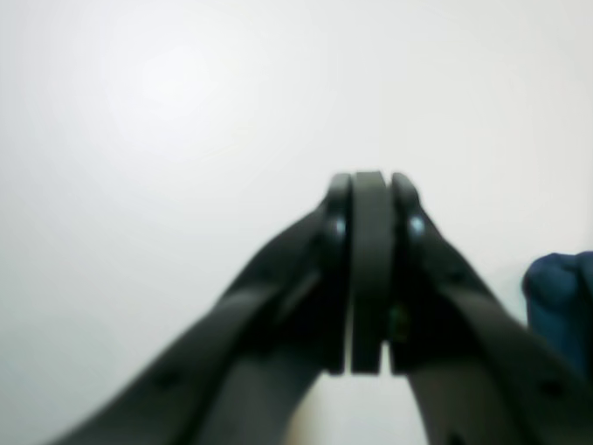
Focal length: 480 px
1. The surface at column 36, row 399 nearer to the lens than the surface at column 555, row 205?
Yes.
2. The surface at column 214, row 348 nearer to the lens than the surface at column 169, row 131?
Yes.
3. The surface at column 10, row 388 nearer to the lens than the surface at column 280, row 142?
Yes.
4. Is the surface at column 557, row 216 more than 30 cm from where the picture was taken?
No.
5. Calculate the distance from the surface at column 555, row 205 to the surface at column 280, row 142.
It comes to 14.6 cm.
